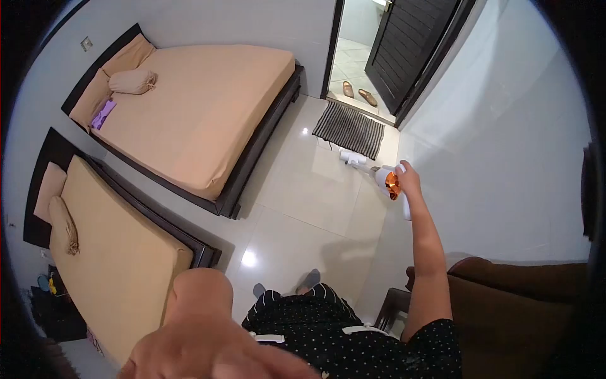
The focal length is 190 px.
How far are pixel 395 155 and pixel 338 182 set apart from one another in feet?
1.96

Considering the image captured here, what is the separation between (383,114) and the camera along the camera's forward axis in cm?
159.1

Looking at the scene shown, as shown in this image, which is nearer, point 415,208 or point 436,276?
point 436,276

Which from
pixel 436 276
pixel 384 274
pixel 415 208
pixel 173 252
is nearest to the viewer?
pixel 436 276

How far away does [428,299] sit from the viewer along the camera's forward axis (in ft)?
0.80

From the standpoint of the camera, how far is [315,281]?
1.15 meters

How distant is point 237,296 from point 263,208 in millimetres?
637

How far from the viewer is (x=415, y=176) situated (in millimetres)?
455

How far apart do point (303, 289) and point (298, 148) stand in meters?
0.99

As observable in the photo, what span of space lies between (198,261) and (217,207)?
0.32 metres

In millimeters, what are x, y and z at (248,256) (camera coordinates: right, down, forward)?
(-337, 436, 1203)

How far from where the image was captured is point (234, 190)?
1098 mm

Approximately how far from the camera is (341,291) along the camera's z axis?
1157 mm

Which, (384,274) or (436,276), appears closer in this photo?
(436,276)

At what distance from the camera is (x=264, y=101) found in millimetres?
1053

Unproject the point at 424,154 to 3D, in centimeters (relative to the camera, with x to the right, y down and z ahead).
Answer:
(108.6, -31.8, 141.2)

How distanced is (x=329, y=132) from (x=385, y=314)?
1.31 metres

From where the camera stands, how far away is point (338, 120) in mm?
1516

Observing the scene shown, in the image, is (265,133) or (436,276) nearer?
(436,276)

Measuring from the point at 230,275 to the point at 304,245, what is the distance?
0.55 meters

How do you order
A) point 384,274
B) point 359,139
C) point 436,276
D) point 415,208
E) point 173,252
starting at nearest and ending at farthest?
point 436,276 → point 415,208 → point 173,252 → point 384,274 → point 359,139

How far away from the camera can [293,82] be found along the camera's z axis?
1304mm

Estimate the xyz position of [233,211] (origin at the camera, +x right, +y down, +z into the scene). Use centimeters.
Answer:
(-42.0, 13.1, 119.0)
